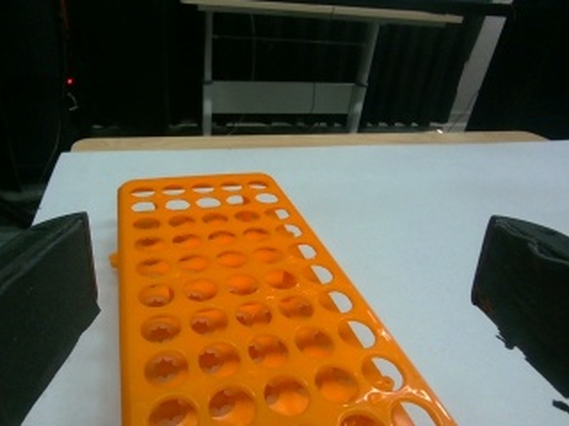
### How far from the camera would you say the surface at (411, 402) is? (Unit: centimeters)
The camera is 16.2 centimeters from the surface at (411, 402).

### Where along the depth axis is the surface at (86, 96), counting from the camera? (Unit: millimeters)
Maybe 1870 millimeters.

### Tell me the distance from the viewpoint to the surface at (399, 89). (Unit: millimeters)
Maybe 2533 millimeters.

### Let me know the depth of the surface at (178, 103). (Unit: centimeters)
Around 216.5 centimeters.

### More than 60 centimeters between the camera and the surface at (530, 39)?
Yes

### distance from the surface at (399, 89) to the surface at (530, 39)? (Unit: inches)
It comes to 47.8 inches.

